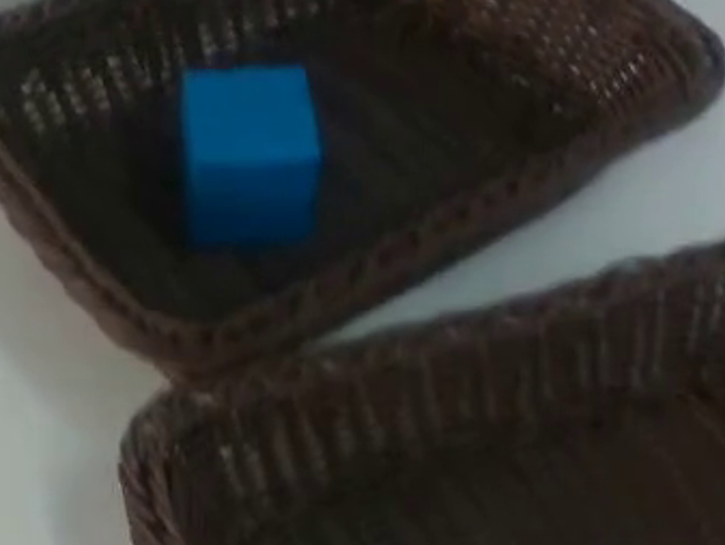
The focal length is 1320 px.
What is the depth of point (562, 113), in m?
0.589
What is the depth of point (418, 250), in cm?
47.5
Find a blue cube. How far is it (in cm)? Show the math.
Position in the image: (252, 147)
Endpoints: (247, 67), (256, 243)
Size in pixels = √((256 - 247)² + (243 - 67)²) = 176 px
Real size ≈ 6.9 cm
Distance = focal length · real size / size in pixels = 1320 · 6.9 / 176 = 51.8 cm
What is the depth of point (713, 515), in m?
0.481
